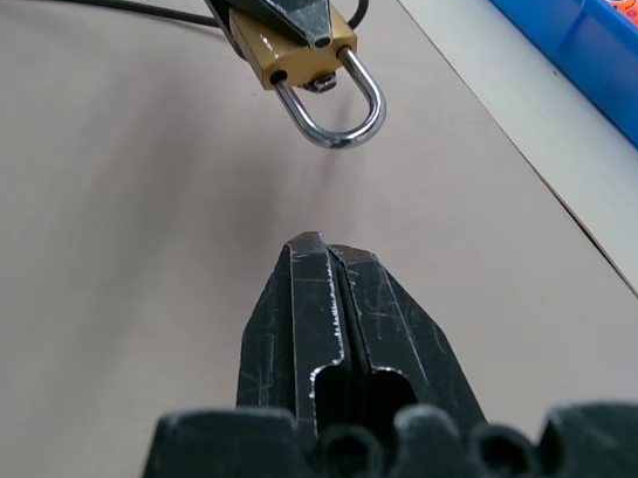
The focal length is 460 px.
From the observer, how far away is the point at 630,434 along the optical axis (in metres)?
0.052

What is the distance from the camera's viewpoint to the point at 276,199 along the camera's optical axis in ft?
0.744

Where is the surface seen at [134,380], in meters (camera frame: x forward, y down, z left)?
(0.157, 0.048, 0.063)

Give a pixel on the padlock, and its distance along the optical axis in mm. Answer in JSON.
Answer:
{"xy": [295, 57], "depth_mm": 127}

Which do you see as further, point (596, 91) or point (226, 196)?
point (596, 91)

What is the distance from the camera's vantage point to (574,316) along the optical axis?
0.809 ft

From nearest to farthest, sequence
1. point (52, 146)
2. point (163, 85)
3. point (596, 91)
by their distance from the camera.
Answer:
point (52, 146)
point (163, 85)
point (596, 91)

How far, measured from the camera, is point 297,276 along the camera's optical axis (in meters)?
0.075

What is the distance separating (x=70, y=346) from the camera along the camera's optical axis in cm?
15.6

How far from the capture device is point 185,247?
0.193 meters

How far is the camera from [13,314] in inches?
6.11

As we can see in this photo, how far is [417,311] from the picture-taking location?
73 mm

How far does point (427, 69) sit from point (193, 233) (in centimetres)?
24.8

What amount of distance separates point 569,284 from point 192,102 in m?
0.227

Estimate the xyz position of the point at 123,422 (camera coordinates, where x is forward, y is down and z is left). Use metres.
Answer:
(0.148, 0.059, 0.063)

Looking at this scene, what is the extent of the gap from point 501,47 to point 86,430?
44.3 centimetres

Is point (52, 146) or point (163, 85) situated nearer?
point (52, 146)

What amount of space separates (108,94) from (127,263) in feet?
0.341
